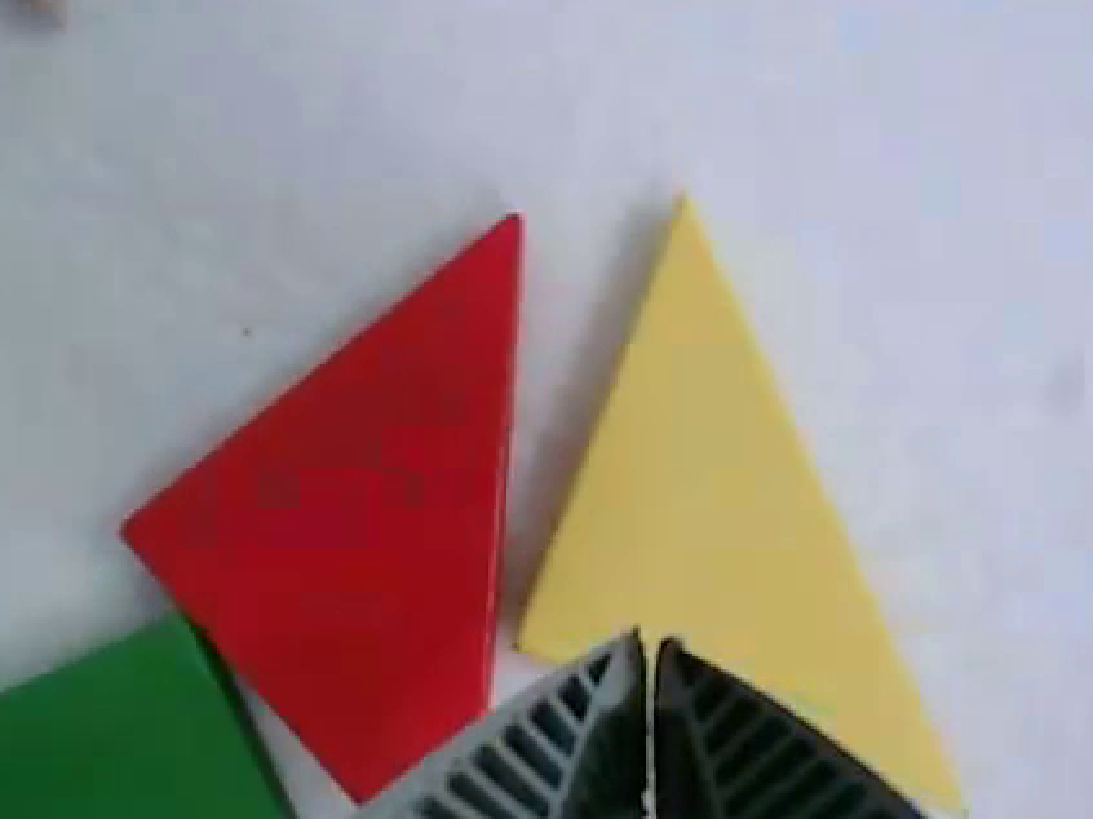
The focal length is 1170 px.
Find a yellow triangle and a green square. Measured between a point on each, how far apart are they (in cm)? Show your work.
Yellow triangle: at (714, 520), depth ≈ 15.3 cm
Green square: at (96, 791), depth ≈ 14.0 cm
Gap in the image plane ≈ 8.0 cm
Depth gap = 15.3 - 14.0 = 1.3 cm
Distance = √(gap in the image plane² + depth gap²) = √(8.0² + 1.3²) = 8.1 cm
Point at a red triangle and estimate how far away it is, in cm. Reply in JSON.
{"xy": [365, 520], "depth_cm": 14.8}
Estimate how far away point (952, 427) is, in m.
0.166
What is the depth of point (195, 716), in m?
0.141
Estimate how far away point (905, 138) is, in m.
0.166
